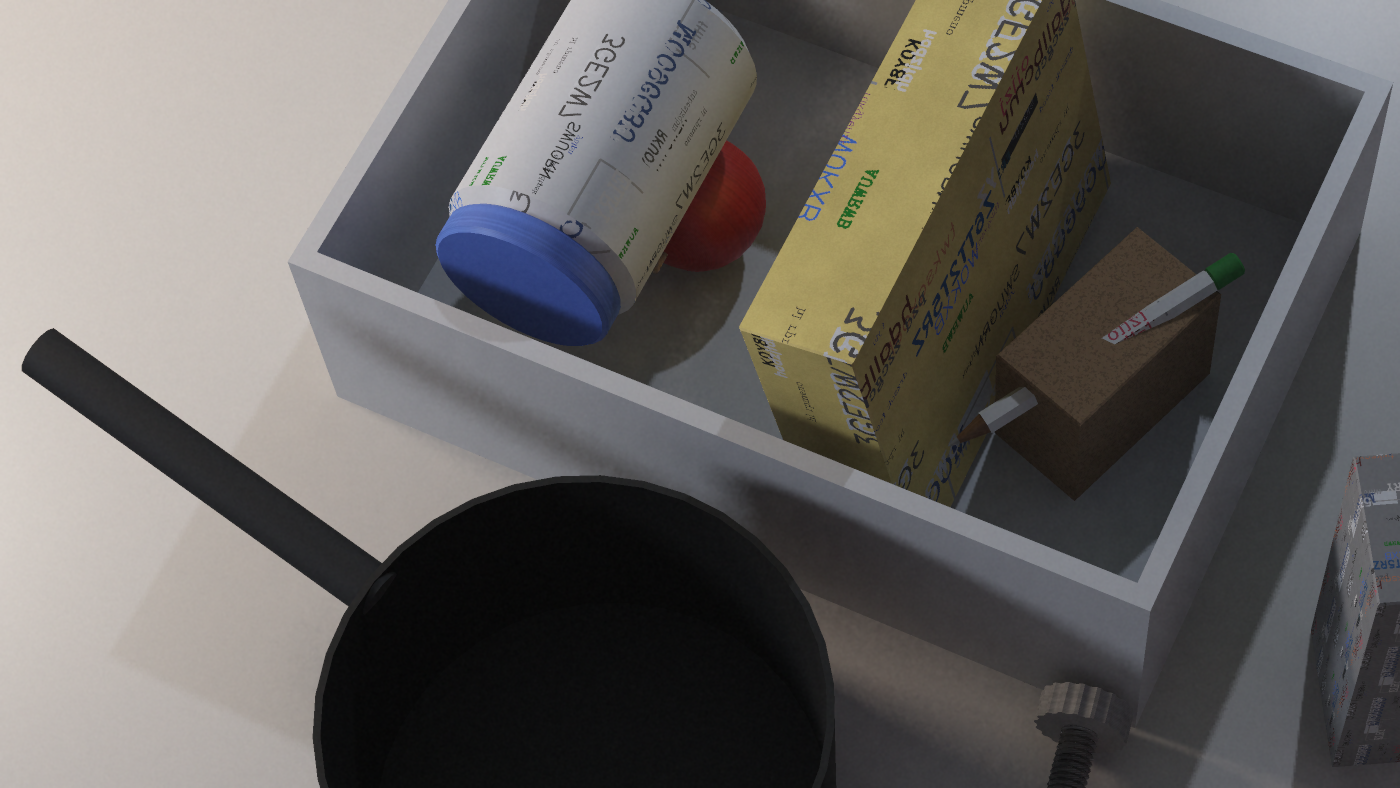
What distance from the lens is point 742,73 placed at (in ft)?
4.436

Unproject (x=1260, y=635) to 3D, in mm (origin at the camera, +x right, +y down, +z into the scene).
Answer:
(234, 101, 1345)

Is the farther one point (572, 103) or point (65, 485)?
point (65, 485)

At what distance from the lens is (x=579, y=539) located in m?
1.316

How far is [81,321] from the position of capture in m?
1.456

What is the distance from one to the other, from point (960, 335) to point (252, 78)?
0.390 metres

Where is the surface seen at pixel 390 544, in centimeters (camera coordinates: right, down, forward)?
(-13.4, 6.5, 139.3)

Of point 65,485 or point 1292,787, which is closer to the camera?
point 1292,787

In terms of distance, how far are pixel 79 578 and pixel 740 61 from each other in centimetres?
36.3

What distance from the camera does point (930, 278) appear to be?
1271 millimetres

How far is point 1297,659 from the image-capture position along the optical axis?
133.9 centimetres

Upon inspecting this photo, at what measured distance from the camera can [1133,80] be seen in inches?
54.94

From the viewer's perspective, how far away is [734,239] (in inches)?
55.23

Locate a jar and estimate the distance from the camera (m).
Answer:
(595, 164), 1.301 m

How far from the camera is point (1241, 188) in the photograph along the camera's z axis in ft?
4.690

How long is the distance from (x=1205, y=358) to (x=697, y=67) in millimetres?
253

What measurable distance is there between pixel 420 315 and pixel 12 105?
0.312m
